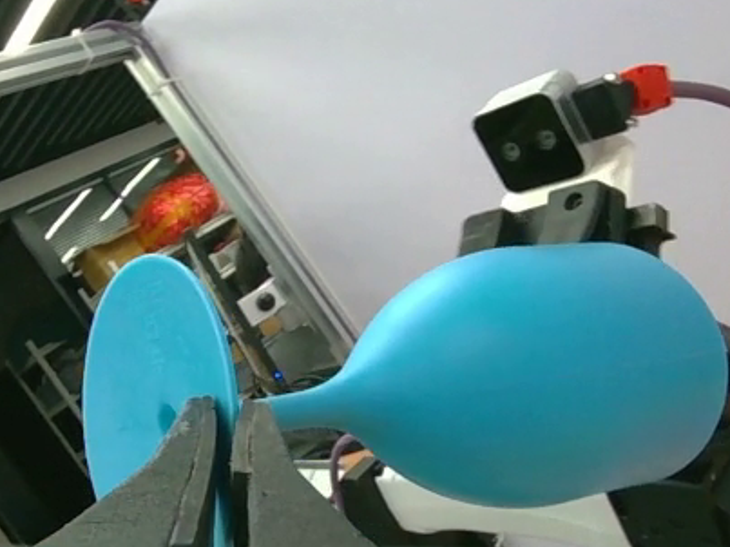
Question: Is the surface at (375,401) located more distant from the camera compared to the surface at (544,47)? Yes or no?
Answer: No

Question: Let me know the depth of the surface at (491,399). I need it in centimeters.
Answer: 18.0 cm

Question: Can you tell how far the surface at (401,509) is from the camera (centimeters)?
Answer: 53.3 cm

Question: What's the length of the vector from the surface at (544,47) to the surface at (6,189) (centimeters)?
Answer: 454.0 cm

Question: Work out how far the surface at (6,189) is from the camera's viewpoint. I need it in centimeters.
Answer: 457.4 cm

